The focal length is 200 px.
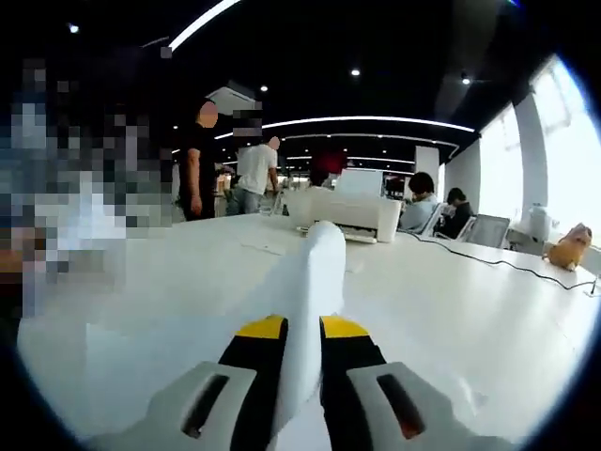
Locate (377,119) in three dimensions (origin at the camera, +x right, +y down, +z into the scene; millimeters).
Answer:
(1749, -2481, 3771)

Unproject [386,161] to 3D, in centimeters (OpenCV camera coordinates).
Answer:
(256.4, -203.6, 531.8)

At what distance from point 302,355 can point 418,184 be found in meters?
1.834

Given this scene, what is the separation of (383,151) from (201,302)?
6.339 meters

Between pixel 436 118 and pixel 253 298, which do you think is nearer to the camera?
pixel 253 298

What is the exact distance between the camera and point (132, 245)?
403 millimetres

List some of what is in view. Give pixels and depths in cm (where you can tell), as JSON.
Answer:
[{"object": "papers", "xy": [315, 272]}, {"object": "table", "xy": [488, 310]}, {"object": "printer", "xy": [343, 211], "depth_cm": 70.6}]

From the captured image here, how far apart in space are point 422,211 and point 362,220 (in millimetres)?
1164

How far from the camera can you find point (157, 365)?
108mm

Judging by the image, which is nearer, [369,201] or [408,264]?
[408,264]

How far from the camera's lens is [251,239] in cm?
58.3

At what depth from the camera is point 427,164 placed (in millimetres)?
4407

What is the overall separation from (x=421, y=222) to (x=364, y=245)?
1260 mm

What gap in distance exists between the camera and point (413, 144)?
183.61 inches

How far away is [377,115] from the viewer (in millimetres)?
3417

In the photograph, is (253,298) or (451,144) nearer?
(253,298)

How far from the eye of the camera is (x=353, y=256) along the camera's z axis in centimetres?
47.7

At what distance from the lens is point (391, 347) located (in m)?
0.166
